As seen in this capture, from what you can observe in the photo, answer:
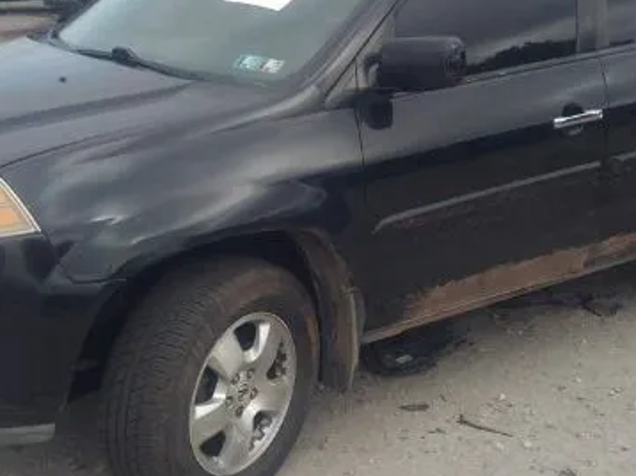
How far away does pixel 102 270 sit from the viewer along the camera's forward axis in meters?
2.89

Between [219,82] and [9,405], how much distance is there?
1.17 m

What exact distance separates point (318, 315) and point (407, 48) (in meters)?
0.89

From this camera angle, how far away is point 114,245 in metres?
2.90

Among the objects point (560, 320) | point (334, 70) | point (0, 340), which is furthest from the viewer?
point (560, 320)

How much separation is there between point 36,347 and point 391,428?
1438 mm

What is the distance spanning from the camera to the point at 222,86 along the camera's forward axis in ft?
11.2

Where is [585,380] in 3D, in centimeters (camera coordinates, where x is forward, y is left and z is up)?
(422, -105, -56)

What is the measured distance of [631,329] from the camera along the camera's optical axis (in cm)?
469

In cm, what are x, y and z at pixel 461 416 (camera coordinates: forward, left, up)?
(394, -52, -65)

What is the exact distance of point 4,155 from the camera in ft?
9.71

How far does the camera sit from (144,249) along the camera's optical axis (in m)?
2.94

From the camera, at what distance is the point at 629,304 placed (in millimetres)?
4966

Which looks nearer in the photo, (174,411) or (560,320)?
(174,411)

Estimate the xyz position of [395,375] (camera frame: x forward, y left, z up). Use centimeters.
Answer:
(426, -30, -54)

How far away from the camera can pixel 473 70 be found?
3.71 meters

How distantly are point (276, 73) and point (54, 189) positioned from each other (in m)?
0.86

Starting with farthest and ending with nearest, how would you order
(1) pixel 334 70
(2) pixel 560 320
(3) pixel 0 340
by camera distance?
(2) pixel 560 320 → (1) pixel 334 70 → (3) pixel 0 340

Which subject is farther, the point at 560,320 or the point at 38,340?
the point at 560,320

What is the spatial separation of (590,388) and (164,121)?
6.64 feet

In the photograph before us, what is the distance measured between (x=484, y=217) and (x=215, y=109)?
107 cm

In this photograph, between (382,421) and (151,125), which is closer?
(151,125)

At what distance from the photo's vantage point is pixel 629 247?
4.38 metres
